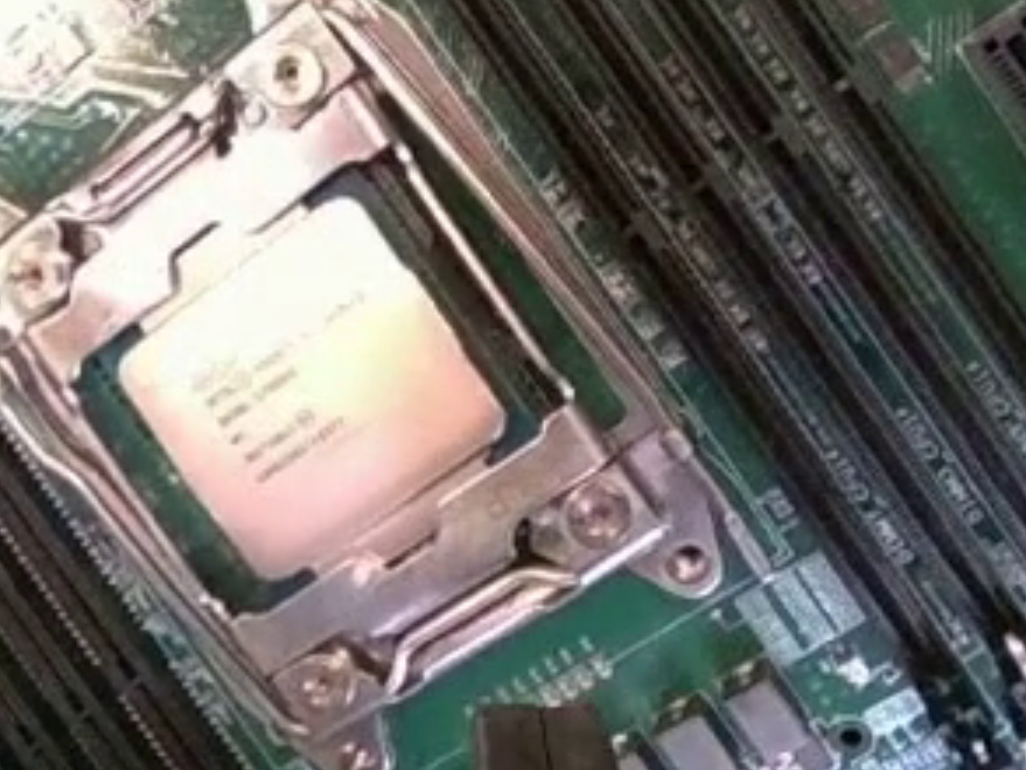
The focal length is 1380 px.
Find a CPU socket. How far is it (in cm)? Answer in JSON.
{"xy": [351, 411], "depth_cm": 18.2}
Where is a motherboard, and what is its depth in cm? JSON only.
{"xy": [344, 134], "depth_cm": 17.7}
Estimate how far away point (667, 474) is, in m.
0.18
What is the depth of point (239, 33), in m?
0.18
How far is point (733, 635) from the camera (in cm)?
18.6
